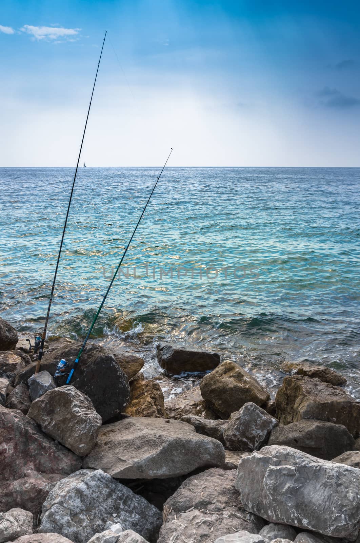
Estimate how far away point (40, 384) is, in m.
3.57
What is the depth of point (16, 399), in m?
3.50
